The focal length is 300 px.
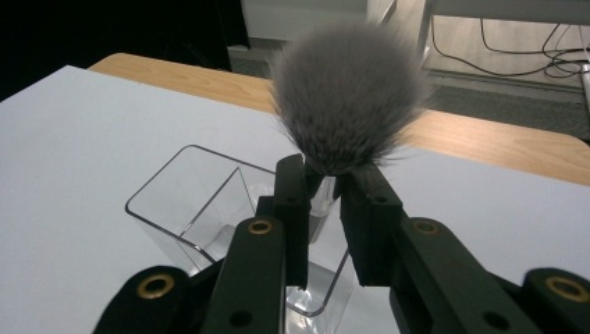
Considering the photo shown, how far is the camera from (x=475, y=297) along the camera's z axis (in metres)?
0.051

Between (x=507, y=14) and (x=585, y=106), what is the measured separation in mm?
538

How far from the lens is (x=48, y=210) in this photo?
319mm

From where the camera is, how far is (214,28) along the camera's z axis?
1.384 metres

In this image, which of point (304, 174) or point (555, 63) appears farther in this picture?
point (555, 63)

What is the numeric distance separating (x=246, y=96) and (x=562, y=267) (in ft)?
1.338

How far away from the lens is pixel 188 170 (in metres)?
0.210

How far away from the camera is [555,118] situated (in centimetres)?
129.2

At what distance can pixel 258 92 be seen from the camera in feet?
1.536

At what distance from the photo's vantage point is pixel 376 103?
0.242ft

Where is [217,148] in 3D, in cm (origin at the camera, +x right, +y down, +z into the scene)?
(-9.1, -2.2, 35.8)

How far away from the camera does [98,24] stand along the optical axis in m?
1.078

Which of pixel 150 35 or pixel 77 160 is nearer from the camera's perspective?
pixel 77 160

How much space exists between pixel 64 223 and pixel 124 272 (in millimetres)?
102

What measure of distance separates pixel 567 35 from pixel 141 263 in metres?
2.421

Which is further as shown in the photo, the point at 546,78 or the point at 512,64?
the point at 512,64

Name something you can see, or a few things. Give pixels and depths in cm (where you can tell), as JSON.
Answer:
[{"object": "clear divided organizer", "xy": [209, 209]}, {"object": "fluffy grey brush", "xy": [348, 98], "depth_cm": 7.4}]

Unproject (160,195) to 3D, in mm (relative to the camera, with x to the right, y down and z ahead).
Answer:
(-87, 19, 196)
